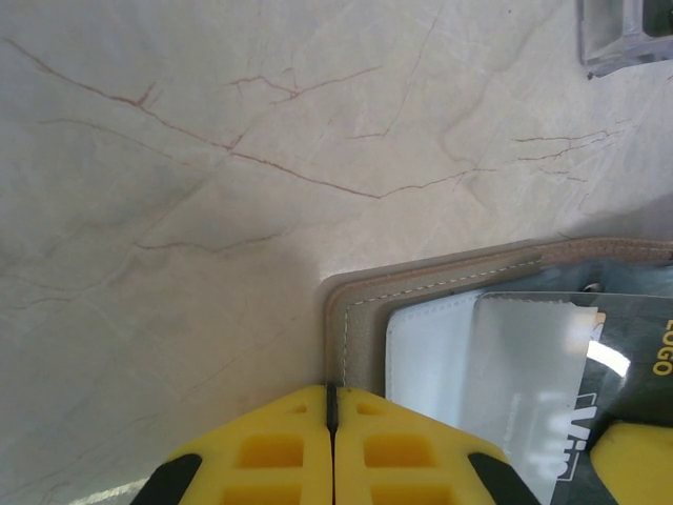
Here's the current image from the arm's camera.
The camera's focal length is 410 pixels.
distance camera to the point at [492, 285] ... 10.3 cm.
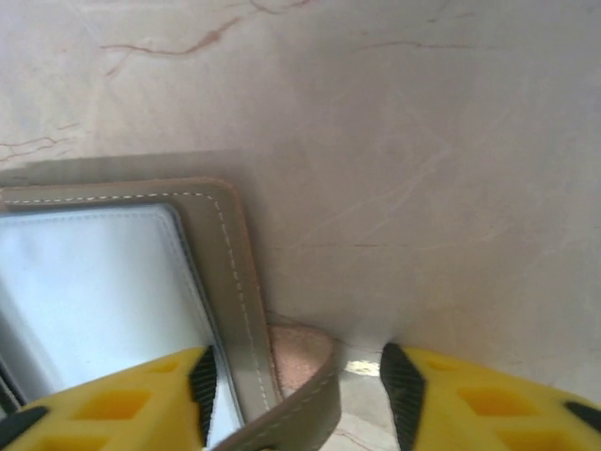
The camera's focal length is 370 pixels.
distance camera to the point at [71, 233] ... 8.4 cm.
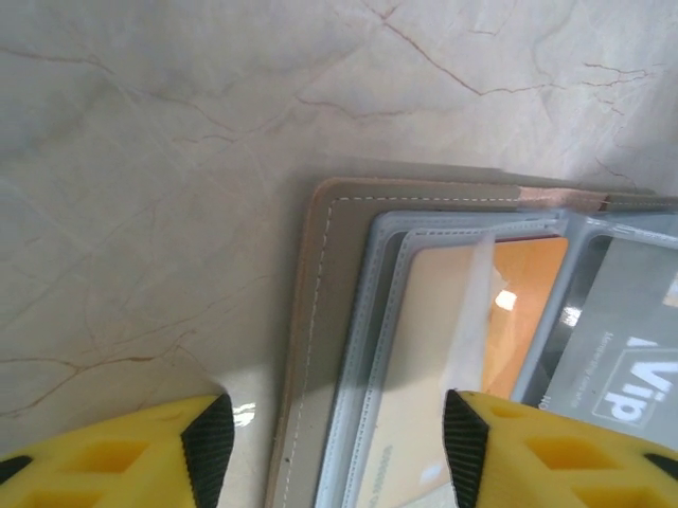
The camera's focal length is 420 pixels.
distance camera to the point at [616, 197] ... 13.7 cm.
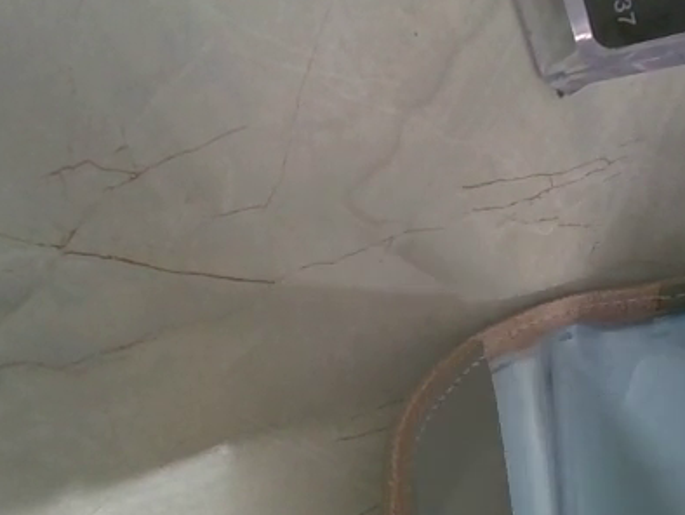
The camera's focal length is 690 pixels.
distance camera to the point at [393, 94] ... 10.9 cm.
